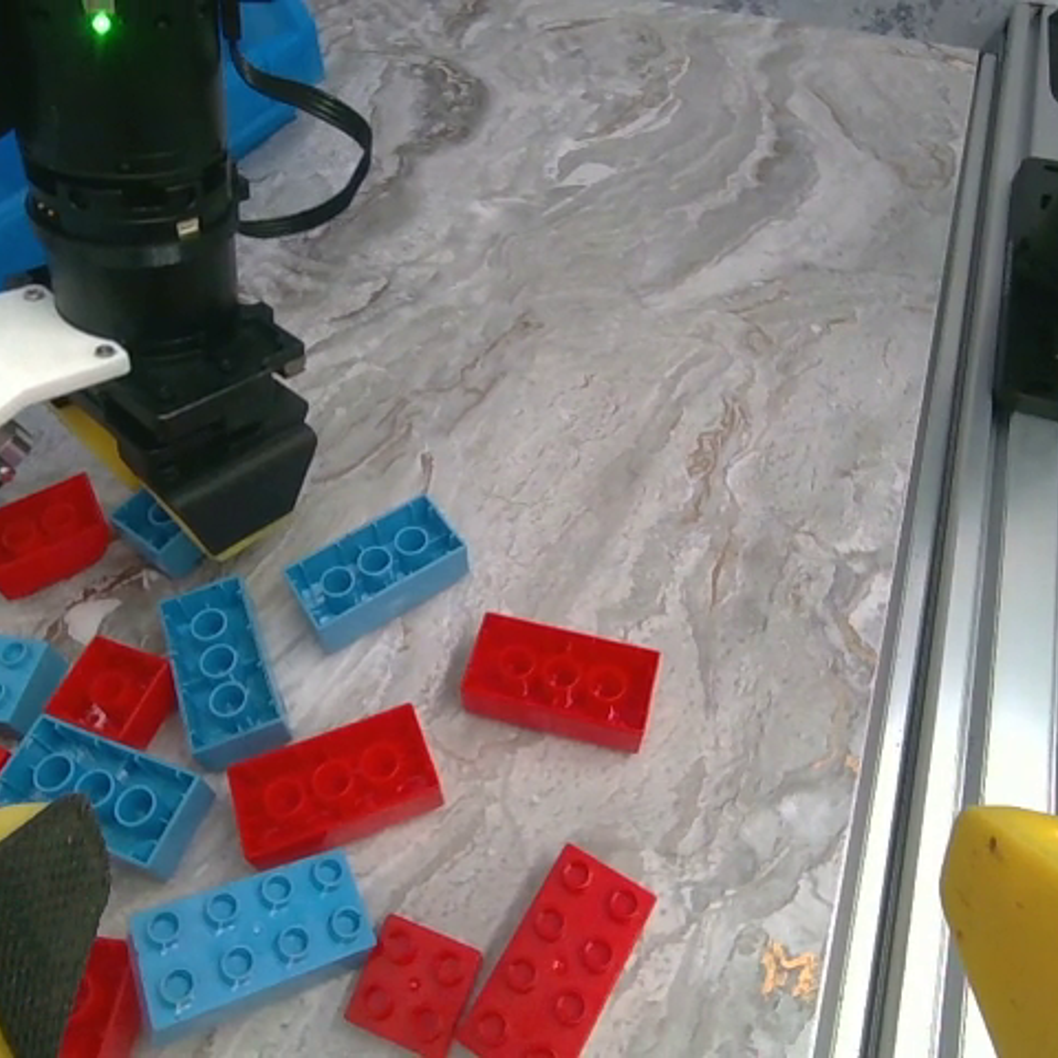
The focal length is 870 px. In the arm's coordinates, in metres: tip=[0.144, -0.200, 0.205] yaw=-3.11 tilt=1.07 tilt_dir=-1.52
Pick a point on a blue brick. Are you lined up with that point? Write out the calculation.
Blue brick: at (223, 948)
Where the gripper would land if lowered straight down: (542, 1035)
Gap right in the image ≈ -0.088 m
Gap up in the image ≈ 0.020 m
Image right, in the arm's axes = (cos(yaw), sin(yaw)) = (cos(-3.11), sin(-3.11)) = (-1.000, -0.032)
Image up, in the arm's axes = (-sin(yaw), cos(yaw)) = (0.032, -1.000)
Move = gap right × image right + gap up × image up = -0.088 × (-1.000, -0.032) + 0.020 × (0.032, -1.000) = (0.089, -0.017) m
Goal = tip + move = (0.144, -0.200) + (0.089, -0.017) = (0.233, -0.217) m
Length of the move = √(0.089² + (-0.017)²) = 0.091 m
Lined up (within 0.02 m)? 0.091 ≥ 0.02, so no
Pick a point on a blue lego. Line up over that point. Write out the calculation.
Blue lego: at (406, 556)
Where the gripper would land if lowered straight down: (542, 1035)
Gap right in the image ≈ -0.047 m
Gap up in the image ≈ 0.159 m
Image right, in the arm's axes = (cos(yaw), sin(yaw)) = (cos(-3.11), sin(-3.11)) = (-1.000, -0.032)
Image up, in the arm's axes = (-sin(yaw), cos(yaw)) = (0.032, -1.000)
Move = gap right × image right + gap up × image up = -0.047 × (-1.000, -0.032) + 0.159 × (0.032, -1.000) = (0.052, -0.157) m
Goal = tip + move = (0.144, -0.200) + (0.052, -0.157) = (0.196, -0.357) m
Length of the move = √(0.052² + (-0.157)²) = 0.165 m
Lined up to begin with (within 0.02 m)? 0.165 ≥ 0.02, so no
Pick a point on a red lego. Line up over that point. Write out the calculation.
Red lego: at (311, 794)
Where the gripper would land if lowered straight down: (542, 1035)
Gap right in the image ≈ -0.073 m
Gap up in the image ≈ 0.068 m
Image right, in the arm's axes = (cos(yaw), sin(yaw)) = (cos(-3.11), sin(-3.11)) = (-1.000, -0.032)
Image up, in the arm's axes = (-sin(yaw), cos(yaw)) = (0.032, -1.000)
Move = gap right × image right + gap up × image up = -0.073 × (-1.000, -0.032) + 0.068 × (0.032, -1.000) = (0.075, -0.066) m
Goal = tip + move = (0.144, -0.200) + (0.075, -0.066) = (0.219, -0.266) m
Length of the move = √(0.075² + (-0.066)²) = 0.100 m
Lined up to begin with (within 0.02 m)? 0.100 ≥ 0.02, so no
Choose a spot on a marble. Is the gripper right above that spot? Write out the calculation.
Marble: at (616, 309)
Where the gripper would land if lowered straight down: (542, 1035)
Gap right in the image ≈ 0.045 m
Gap up in the image ≈ 0.321 m
Image right, in the arm's axes = (cos(yaw), sin(yaw)) = (cos(-3.11), sin(-3.11)) = (-1.000, -0.032)
Image up, in the arm's axes = (-sin(yaw), cos(yaw)) = (0.032, -1.000)
Move = gap right × image right + gap up × image up = 0.045 × (-1.000, -0.032) + 0.321 × (0.032, -1.000) = (-0.035, -0.322) m
Goal = tip + move = (0.144, -0.200) + (-0.035, -0.322) = (0.109, -0.522) m
Length of the move = √((-0.035)² + (-0.322)²) = 0.324 m
Lined up (within 0.02 m)? 0.324 ≥ 0.02, so no
